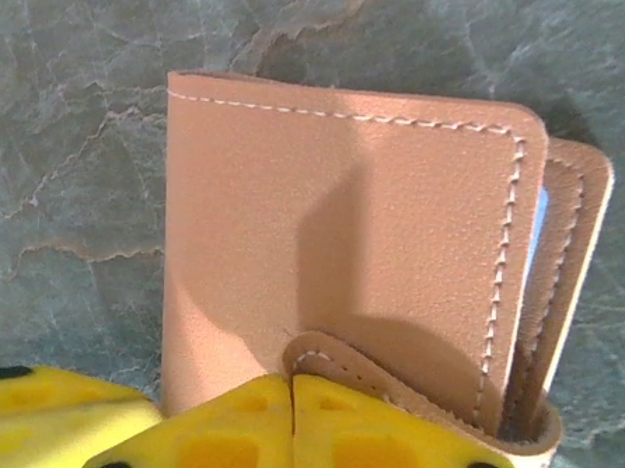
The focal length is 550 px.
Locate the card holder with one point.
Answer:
(335, 230)

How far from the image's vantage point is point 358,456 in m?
0.074

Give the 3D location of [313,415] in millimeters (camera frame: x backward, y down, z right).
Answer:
(-77, 25, 0)

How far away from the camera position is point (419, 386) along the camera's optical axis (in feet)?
0.280

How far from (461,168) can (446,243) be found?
1.1 cm

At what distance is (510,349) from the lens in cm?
7.8

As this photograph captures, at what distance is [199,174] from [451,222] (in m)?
0.047

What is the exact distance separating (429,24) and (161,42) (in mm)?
66

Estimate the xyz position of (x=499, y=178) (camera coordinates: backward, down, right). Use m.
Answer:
(-0.073, -0.007, 0.025)

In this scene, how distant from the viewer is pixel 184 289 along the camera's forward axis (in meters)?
0.109

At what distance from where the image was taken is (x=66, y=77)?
0.484 feet

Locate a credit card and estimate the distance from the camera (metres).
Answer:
(541, 216), 0.079 metres

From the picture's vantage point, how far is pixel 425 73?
0.093m

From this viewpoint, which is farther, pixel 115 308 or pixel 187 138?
pixel 115 308

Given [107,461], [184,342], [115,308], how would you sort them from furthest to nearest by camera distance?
[115,308] > [184,342] > [107,461]

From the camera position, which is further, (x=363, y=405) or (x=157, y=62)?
(x=157, y=62)

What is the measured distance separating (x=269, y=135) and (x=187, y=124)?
0.063ft

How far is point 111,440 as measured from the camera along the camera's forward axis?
4.07 inches

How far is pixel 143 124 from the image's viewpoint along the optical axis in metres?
0.134
